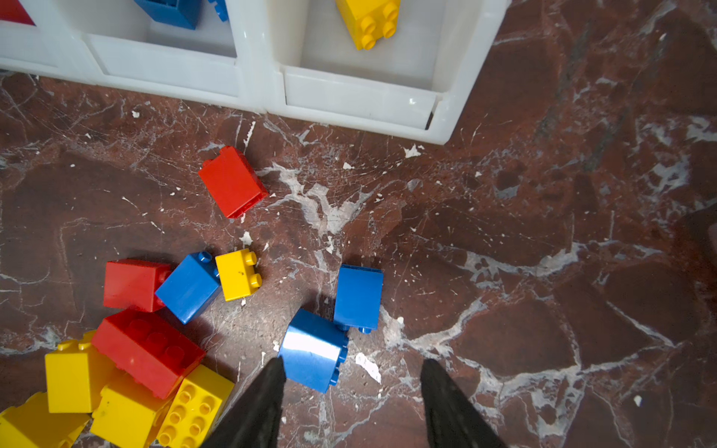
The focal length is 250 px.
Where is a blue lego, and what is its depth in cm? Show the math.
Location: (314, 346)
Opposite edges: (284, 339), (341, 363)
Span in pixels = sqrt((341 - 284)**2 + (363 - 339)**2) = 62 px
Physical span ~ 4.0 cm
Depth = focal length * physical span / span in pixels = 250 * 4.0 / 62 = 16.1 cm
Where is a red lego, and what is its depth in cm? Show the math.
Location: (235, 187)
Opposite edges: (211, 195), (251, 169)
Span in pixels = sqrt((251 - 211)**2 + (195 - 169)**2) = 48 px
Physical span ~ 3.4 cm
Depth = focal length * physical span / span in pixels = 250 * 3.4 / 48 = 17.7 cm
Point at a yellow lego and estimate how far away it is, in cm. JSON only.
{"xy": [205, 389], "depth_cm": 18.4}
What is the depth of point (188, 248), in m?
0.20
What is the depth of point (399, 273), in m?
0.20
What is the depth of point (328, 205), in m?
0.20
